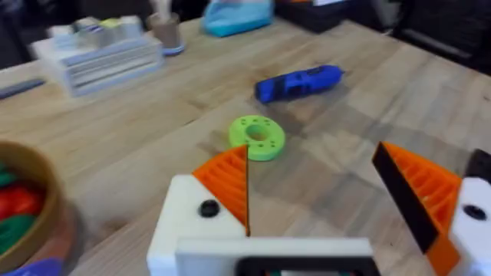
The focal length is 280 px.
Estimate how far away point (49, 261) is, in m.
0.242
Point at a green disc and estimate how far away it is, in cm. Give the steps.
Pixel: (255, 130)
Edges: (235, 120), (279, 153)
Size in pixels = √((279 - 235)² + (153 - 120)²) = 55 px
Real size ≈ 8.9 cm
Distance = focal length · real size / size in pixels = 280 · 8.9 / 55 = 45.3 cm
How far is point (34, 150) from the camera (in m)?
0.257
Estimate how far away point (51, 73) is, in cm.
47.5
